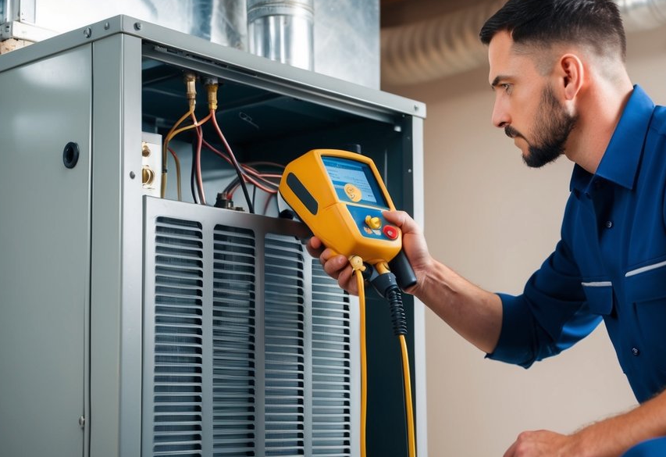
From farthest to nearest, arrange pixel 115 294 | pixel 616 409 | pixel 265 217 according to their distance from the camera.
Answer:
pixel 616 409, pixel 265 217, pixel 115 294

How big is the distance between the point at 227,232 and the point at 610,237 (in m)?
0.58

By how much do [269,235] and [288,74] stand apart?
26 centimetres

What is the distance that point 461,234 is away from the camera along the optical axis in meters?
3.37

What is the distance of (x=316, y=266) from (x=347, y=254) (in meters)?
0.15

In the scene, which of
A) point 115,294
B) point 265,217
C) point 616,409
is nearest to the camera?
point 115,294

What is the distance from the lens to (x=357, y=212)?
1.42m

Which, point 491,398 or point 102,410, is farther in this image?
point 491,398

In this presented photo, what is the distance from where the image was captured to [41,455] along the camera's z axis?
1319mm

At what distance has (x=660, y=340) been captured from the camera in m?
1.23

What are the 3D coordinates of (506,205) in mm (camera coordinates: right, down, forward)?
(625, -85, 3248)

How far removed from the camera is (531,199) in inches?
125

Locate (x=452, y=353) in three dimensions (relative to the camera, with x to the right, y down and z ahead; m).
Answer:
(0.45, 0.47, 3.37)

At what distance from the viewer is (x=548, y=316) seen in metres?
1.54

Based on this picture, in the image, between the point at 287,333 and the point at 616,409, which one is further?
the point at 616,409

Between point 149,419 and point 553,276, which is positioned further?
point 553,276

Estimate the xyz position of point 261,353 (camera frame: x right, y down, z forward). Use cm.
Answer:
(-11, 20, 143)

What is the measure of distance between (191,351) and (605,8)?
82cm

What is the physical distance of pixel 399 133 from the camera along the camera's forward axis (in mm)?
1757

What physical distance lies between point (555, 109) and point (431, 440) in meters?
2.24

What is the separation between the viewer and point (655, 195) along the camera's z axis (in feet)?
3.99

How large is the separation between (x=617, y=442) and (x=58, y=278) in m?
0.80

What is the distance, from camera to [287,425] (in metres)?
1.47
